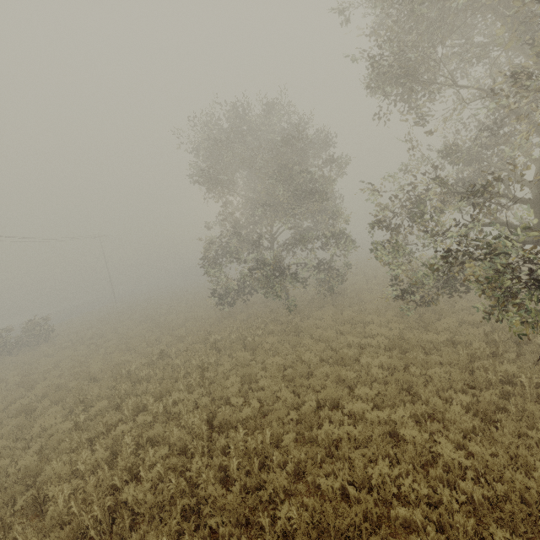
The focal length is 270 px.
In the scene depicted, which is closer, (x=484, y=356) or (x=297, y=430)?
(x=297, y=430)

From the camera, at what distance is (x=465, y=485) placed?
467cm

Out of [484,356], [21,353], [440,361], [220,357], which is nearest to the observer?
[484,356]

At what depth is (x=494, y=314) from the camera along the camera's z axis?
295 inches

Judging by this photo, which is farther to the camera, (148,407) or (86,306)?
(86,306)

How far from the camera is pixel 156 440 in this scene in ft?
26.3

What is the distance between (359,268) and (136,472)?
2622 centimetres

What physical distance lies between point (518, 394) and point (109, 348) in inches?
795

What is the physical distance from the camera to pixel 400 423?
6516mm

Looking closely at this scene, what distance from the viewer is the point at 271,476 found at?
5441mm

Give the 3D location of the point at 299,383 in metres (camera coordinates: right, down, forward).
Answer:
(0.99, 3.77, 8.97)

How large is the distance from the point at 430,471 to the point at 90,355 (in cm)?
1998

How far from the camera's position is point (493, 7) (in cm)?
839

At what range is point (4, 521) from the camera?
20.1 feet

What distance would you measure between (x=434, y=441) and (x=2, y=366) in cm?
2716

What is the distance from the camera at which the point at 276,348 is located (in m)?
12.6

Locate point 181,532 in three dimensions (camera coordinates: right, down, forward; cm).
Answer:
(-161, 481, 495)

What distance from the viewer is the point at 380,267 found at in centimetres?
2791

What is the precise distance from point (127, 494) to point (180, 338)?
11226 millimetres

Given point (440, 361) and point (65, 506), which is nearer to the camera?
point (65, 506)

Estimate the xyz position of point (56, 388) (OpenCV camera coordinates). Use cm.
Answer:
(-1055, 587, 1337)

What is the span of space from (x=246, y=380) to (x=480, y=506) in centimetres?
733

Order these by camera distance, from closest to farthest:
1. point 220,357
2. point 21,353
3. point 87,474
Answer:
point 87,474
point 220,357
point 21,353
